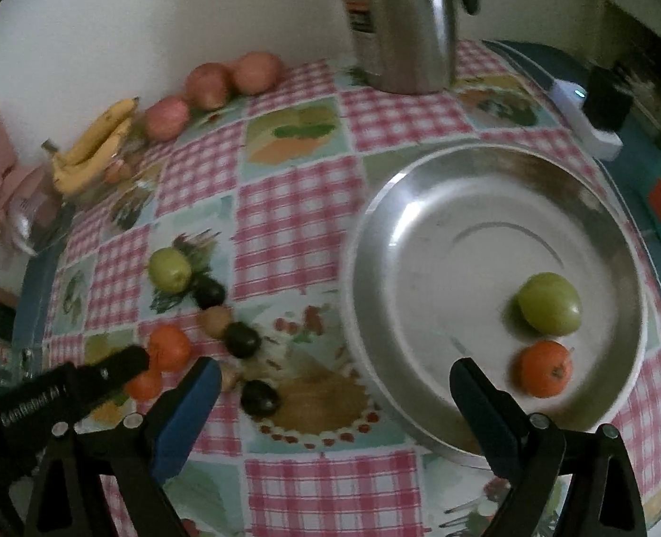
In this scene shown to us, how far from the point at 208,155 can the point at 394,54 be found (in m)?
0.244

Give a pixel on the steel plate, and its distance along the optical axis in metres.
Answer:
[429, 218], 0.210 metres

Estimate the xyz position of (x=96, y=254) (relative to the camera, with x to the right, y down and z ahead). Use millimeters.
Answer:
(-331, -24, 312)

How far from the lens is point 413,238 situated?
0.680 ft

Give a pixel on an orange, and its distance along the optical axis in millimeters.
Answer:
[545,368], 125 millimeters

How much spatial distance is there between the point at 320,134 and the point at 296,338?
0.204 metres

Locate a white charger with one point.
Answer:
(580, 114)

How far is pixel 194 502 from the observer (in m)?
0.158

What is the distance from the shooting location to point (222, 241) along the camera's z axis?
0.254m

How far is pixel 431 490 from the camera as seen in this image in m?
0.134

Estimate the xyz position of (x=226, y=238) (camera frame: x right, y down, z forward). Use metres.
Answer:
(-0.095, -0.028, 0.253)

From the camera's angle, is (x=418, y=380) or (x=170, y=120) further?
(x=170, y=120)

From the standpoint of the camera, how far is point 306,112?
11.84 inches

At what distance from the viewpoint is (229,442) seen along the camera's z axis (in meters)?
0.178

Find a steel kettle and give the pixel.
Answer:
(401, 20)

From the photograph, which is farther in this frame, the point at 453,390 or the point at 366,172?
the point at 366,172

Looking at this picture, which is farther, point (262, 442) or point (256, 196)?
point (256, 196)

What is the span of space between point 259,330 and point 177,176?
9.41 inches

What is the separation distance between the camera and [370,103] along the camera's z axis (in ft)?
0.937

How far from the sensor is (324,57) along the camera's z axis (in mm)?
363

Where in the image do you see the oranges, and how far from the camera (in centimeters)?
(169, 347), 19.1 centimeters

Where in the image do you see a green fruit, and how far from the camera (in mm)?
[549, 303], 136 mm

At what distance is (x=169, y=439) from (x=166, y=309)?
0.683ft
